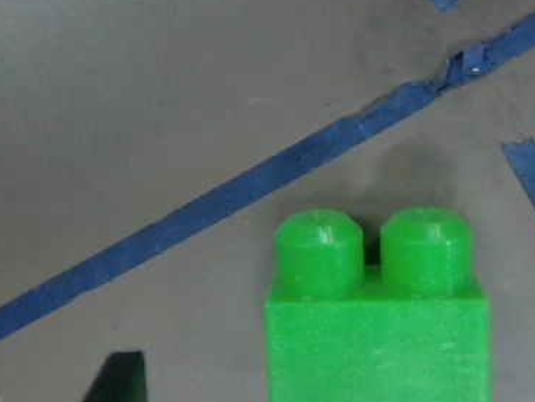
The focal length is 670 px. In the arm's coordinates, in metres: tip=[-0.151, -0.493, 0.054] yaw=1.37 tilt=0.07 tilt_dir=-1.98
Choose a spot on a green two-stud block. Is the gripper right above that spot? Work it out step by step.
Green two-stud block: pixel (384, 345)
Going straight down, the gripper lands at: (349, 326)
Offset right in the image ≈ 0.010 m
Offset up in the image ≈ -0.006 m
Image right, in the arm's axes = (cos(yaw), sin(yaw)) = (cos(1.37), sin(1.37)) = (0.199, 0.980)
Image up, in the arm's axes = (-sin(yaw), cos(yaw)) = (-0.980, 0.199)
Move = offset right · image right + offset up · image up = 0.010 · (0.199, 0.980) + (-0.006) · (-0.980, 0.199) = (0.008, 0.009) m
Goal = tip + move = (-0.151, -0.493) + (0.008, 0.009) = (-0.143, -0.484) m
Length of the move = √(0.008² + 0.009²) = 0.012 m
Lined up (within 0.02 m)? 0.012 < 0.02, so yes
